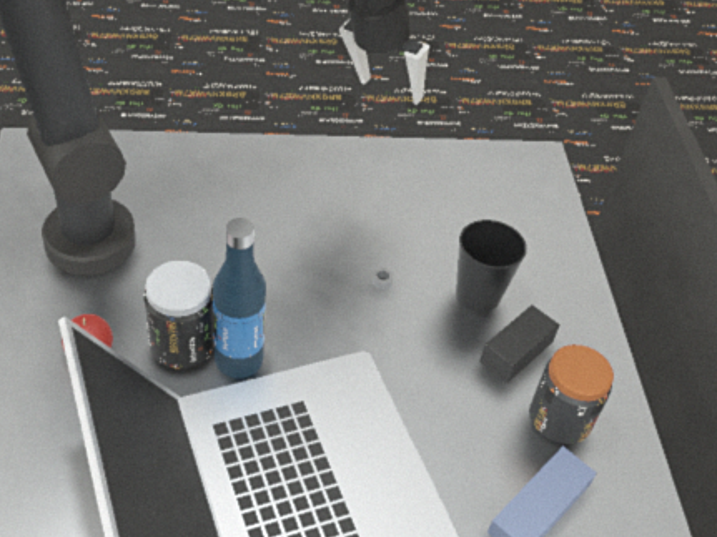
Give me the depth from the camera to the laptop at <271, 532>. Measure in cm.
about 99.4 cm

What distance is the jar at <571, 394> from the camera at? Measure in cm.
about 105.3 cm

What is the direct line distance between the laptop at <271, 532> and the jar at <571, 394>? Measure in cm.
about 35.6 cm

